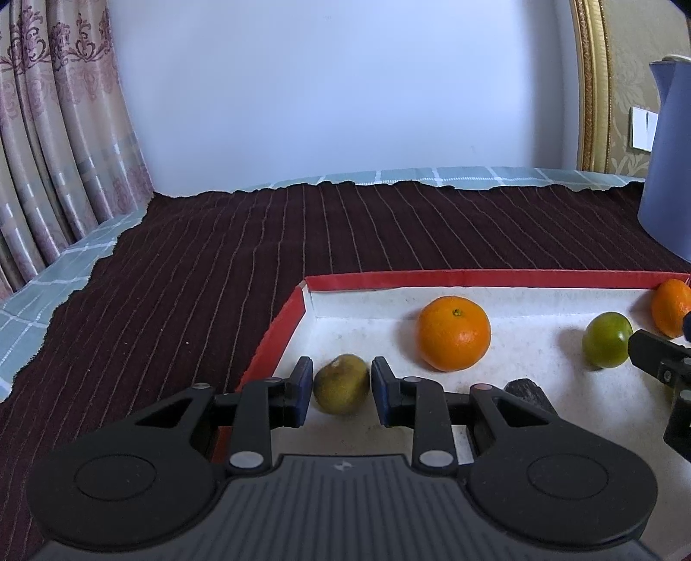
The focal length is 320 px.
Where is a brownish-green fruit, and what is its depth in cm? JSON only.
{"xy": [341, 384], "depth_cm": 13.4}
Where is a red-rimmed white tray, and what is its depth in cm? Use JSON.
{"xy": [540, 312], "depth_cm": 18.3}
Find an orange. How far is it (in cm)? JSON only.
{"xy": [454, 332], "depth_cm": 15.4}
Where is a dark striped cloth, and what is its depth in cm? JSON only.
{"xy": [190, 289], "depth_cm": 28.1}
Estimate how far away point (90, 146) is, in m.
0.680
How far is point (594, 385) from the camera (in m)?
0.135
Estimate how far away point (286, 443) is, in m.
0.147
